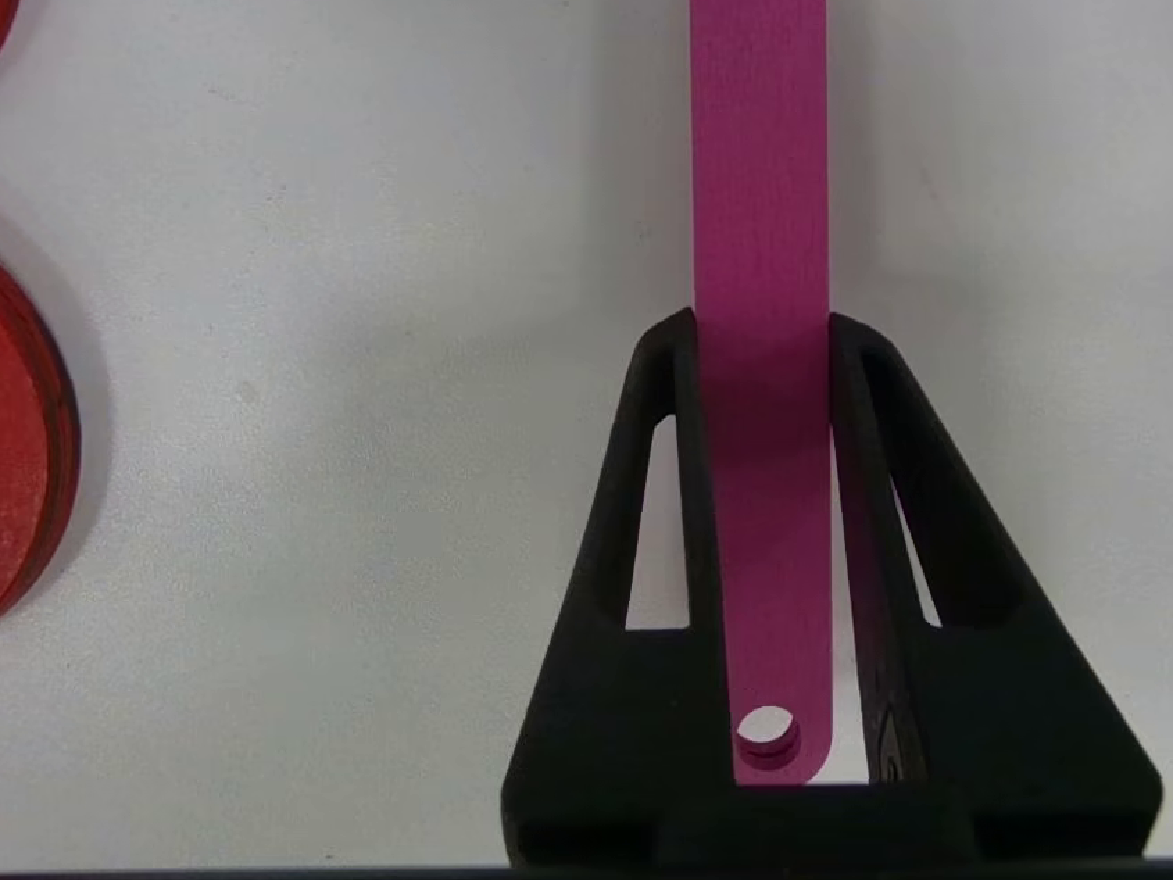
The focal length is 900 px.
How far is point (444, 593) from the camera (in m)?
0.138
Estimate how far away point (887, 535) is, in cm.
8.9
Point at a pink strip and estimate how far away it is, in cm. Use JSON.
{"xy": [758, 239], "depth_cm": 11.3}
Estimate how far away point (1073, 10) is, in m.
0.132
